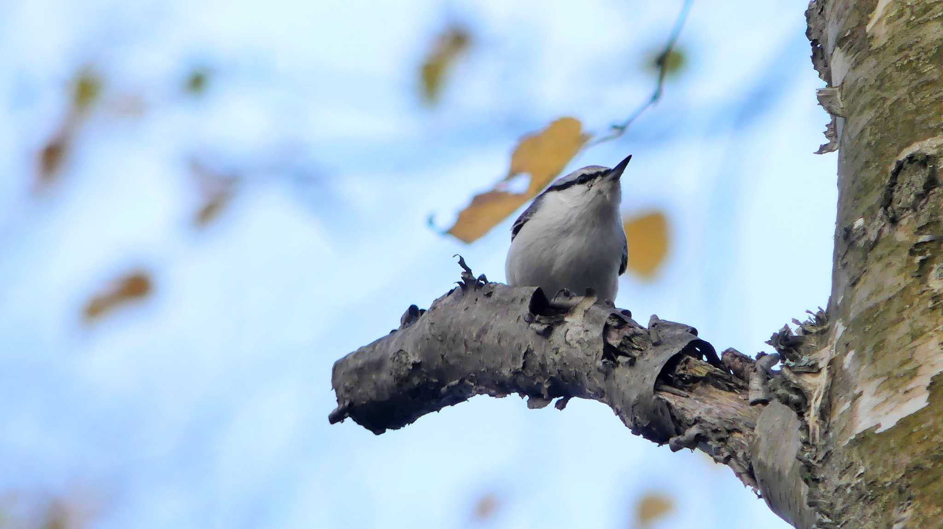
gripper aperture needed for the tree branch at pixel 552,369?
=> 4.4 centimetres
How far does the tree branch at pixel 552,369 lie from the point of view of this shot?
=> 49.4 centimetres
